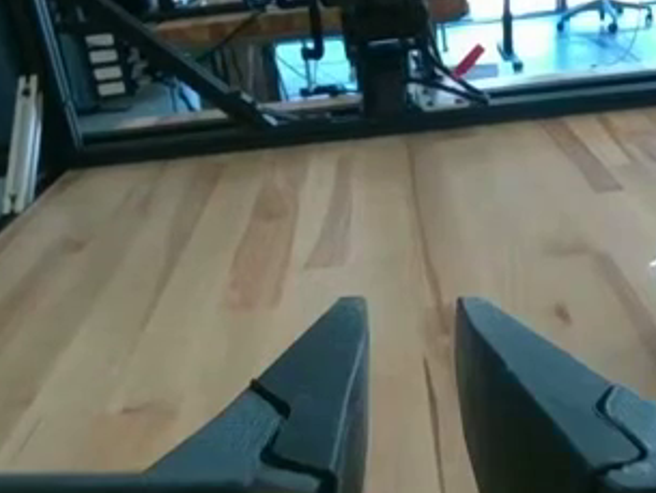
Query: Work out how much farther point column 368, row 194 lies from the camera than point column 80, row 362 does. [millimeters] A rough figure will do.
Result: Point column 368, row 194 sits 177mm further back.
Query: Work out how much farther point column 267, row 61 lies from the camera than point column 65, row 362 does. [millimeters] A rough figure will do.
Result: Point column 267, row 61 sits 1426mm further back.
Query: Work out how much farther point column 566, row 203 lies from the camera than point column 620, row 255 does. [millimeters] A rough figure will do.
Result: Point column 566, row 203 sits 78mm further back.
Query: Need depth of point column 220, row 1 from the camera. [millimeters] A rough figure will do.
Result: Approximately 2002mm.
